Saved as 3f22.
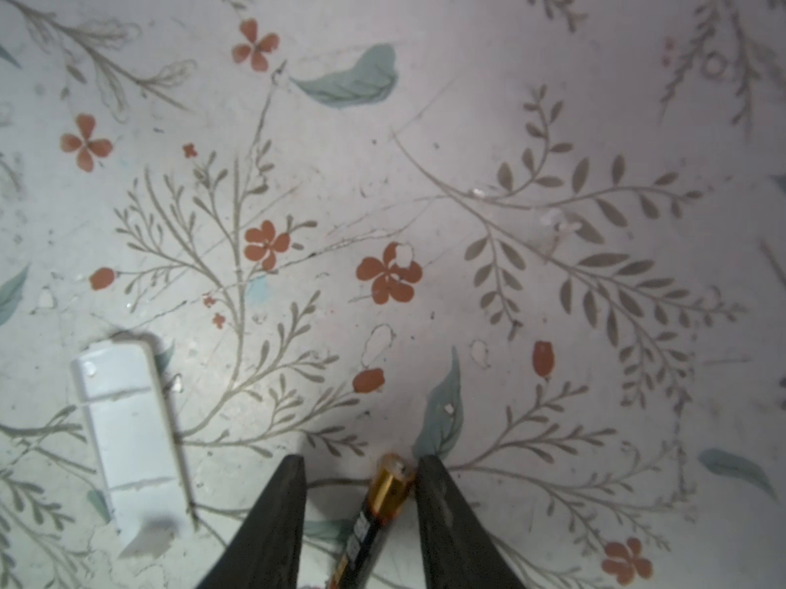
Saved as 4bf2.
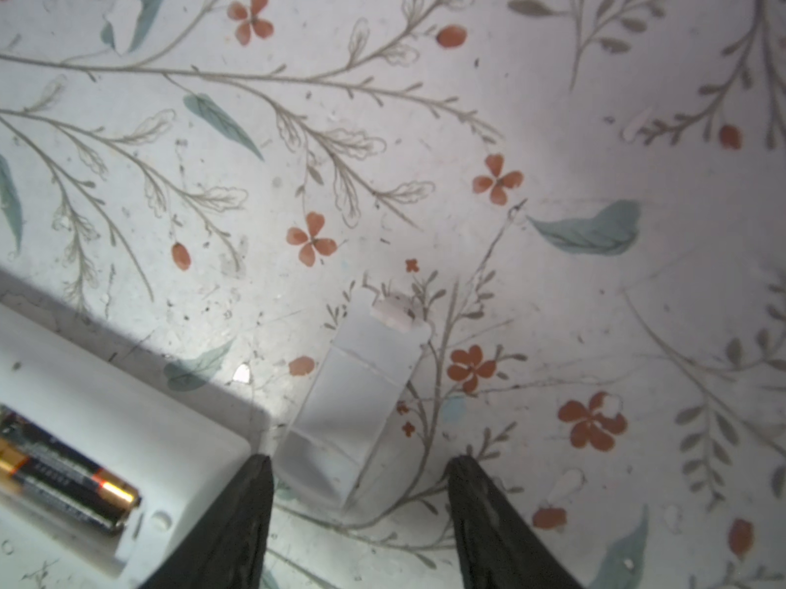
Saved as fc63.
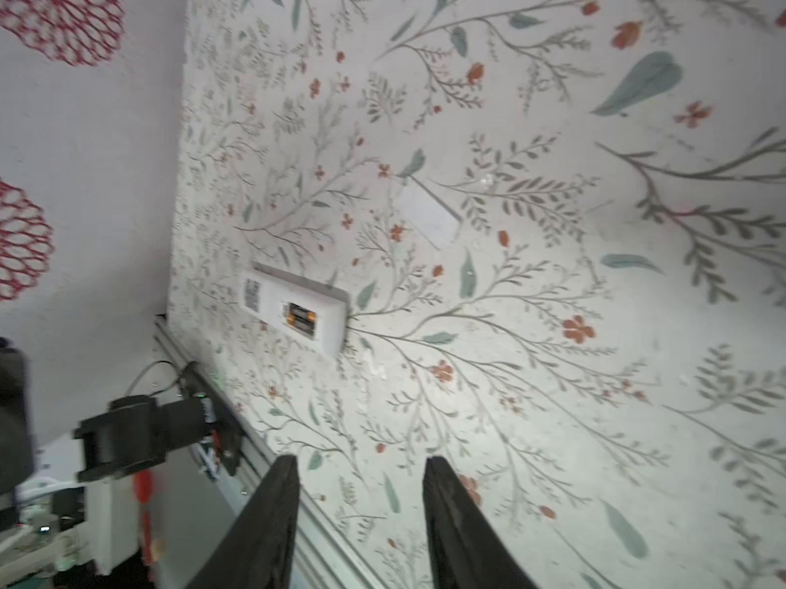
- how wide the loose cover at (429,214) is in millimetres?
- 25mm.
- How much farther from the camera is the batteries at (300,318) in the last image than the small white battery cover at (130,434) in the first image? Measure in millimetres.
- 219mm.
